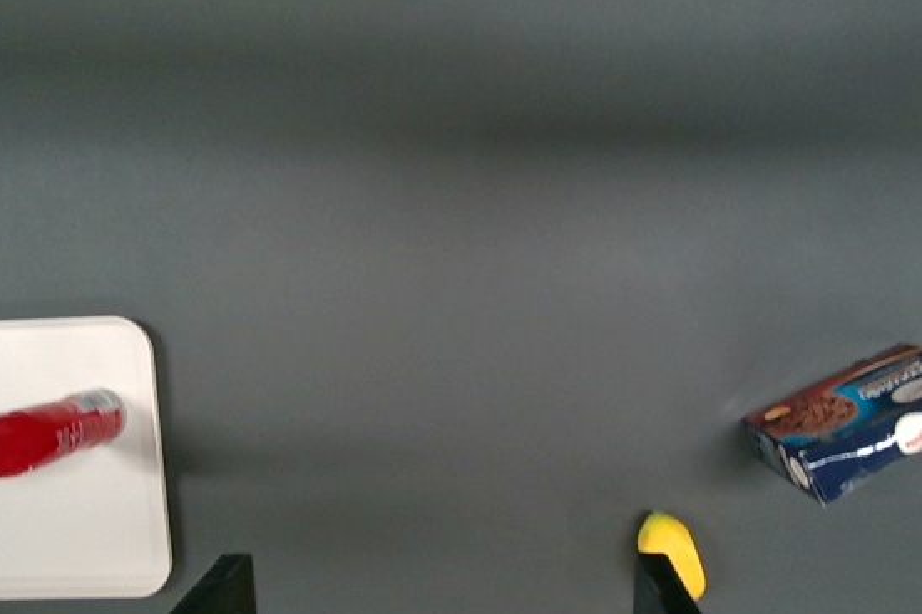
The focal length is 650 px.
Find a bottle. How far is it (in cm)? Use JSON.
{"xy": [27, 437], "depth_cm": 49.0}
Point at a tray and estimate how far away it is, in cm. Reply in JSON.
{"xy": [59, 529], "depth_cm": 61.3}
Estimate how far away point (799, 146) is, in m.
0.55
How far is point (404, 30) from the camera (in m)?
0.56
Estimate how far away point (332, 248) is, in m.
0.58
